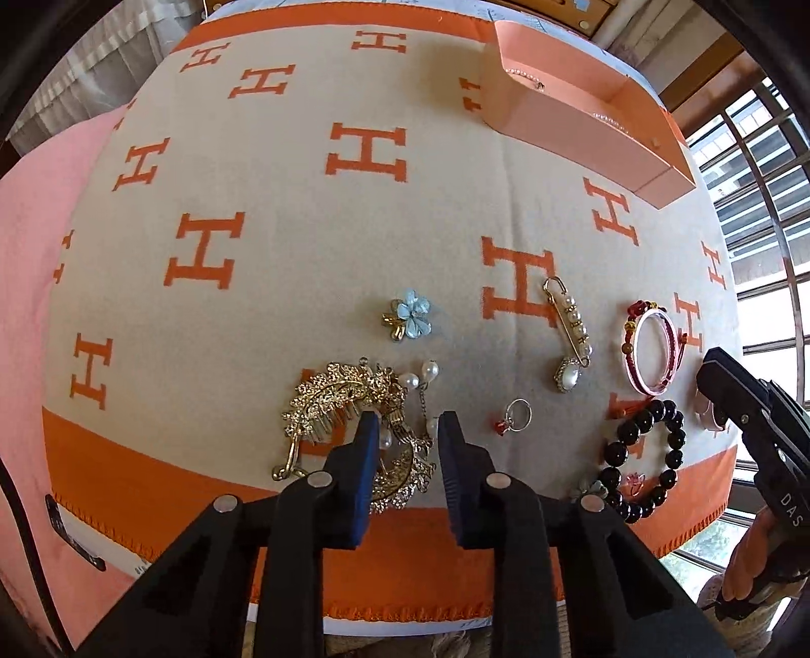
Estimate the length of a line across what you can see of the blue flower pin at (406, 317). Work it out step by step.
Actual size: about 2.0 cm
Endpoints: (391, 326), (430, 304)
Apparent size = sqrt((430 - 391)^2 + (326 - 304)^2) = 45 px
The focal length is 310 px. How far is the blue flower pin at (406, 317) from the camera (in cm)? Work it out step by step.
Distance = focal length * actual size / apparent size = 310 * 2.0 / 45 = 13.8 cm
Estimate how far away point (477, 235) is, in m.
0.15
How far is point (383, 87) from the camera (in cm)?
16.2
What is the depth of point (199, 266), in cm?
13.6
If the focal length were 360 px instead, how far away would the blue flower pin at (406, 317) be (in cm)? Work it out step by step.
Distance = focal length * actual size / apparent size = 360 * 2.0 / 45 = 16.0 cm
